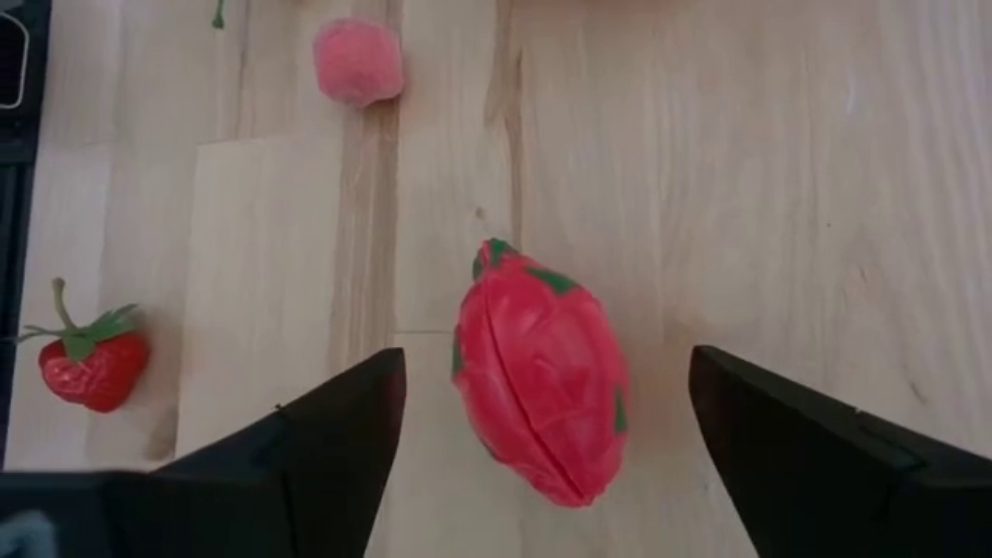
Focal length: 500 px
Would a sideways shift to the camera's left take the gripper toward or away from the pink ball?
a. toward
b. away from
Answer: a
Is the gripper's horizontal pixel coordinate larger or smaller than the pink ball's, when x is measured from the right edge of the camera image?
a. larger
b. smaller
Answer: b
